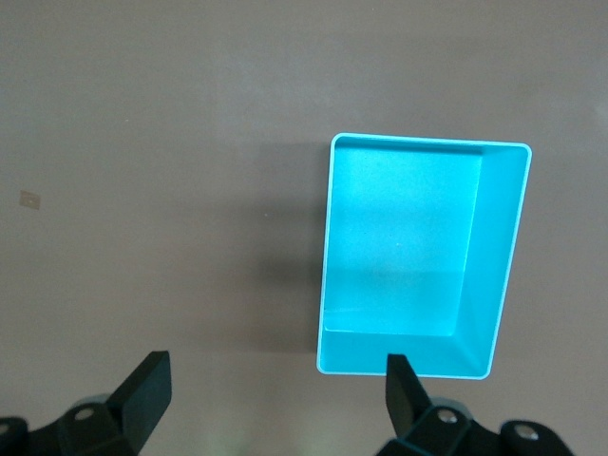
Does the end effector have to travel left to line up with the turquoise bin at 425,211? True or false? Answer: false
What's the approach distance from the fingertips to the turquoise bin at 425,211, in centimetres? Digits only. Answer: 39.3
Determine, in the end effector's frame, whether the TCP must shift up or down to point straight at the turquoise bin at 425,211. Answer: up
